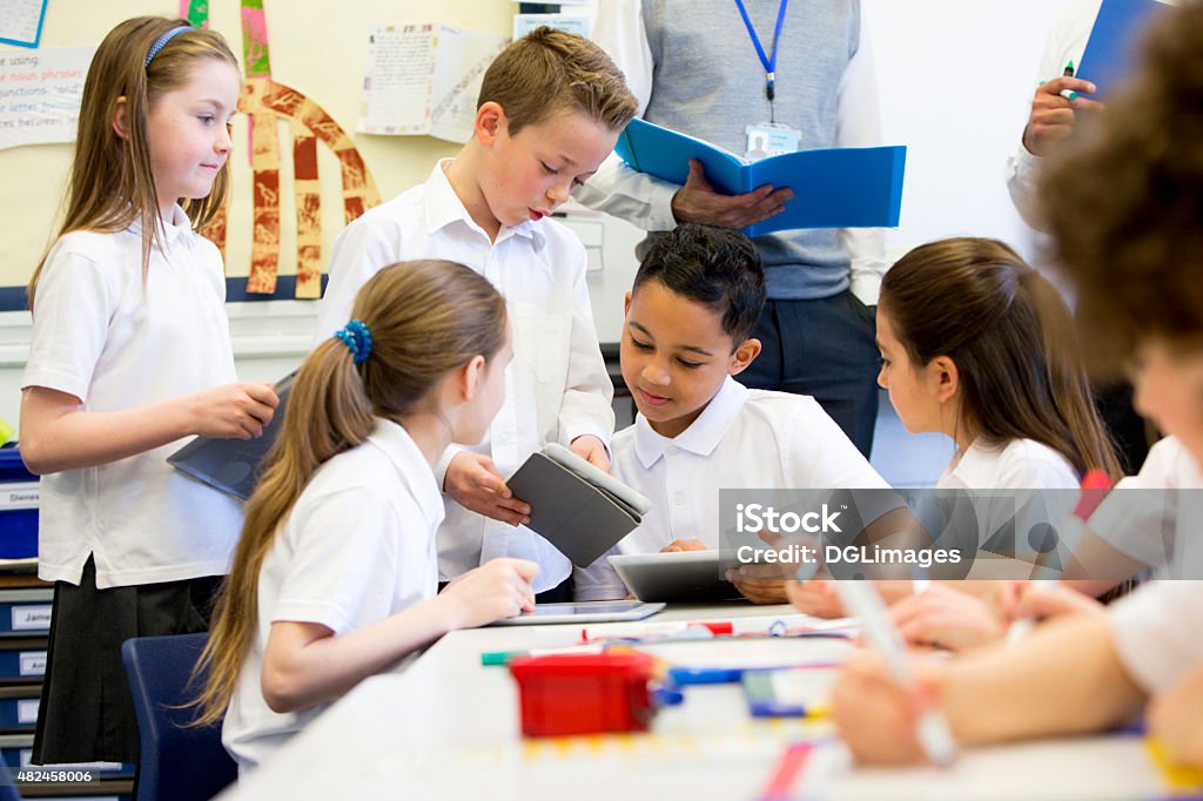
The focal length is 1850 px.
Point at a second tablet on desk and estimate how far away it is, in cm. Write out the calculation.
Location: (677, 577)
Opposite edges: (613, 567), (734, 585)
Size in pixels = √((734 − 613)² + (585 − 567)²) = 122 px
Actual size ≈ 14.7 cm
Distance = focal length × actual size / size in pixels = 1850 × 14.7 / 122 = 222.9 cm
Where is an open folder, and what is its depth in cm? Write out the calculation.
Location: (800, 170)
Opposite edges: (615, 147), (901, 200)
Size in pixels = √((901 − 615)² + (200 − 147)²) = 291 px
Actual size ≈ 41.6 cm
Distance = focal length × actual size / size in pixels = 1850 × 41.6 / 291 = 264.5 cm
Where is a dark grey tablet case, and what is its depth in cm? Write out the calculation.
Location: (570, 510)
Opposite edges: (517, 470), (615, 543)
Size in pixels = √((615 − 517)² + (543 − 470)²) = 122 px
Actual size ≈ 14.9 cm
Distance = focal length × actual size / size in pixels = 1850 × 14.9 / 122 = 225.9 cm
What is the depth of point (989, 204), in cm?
359.1
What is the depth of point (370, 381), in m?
2.188
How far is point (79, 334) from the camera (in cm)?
242.0
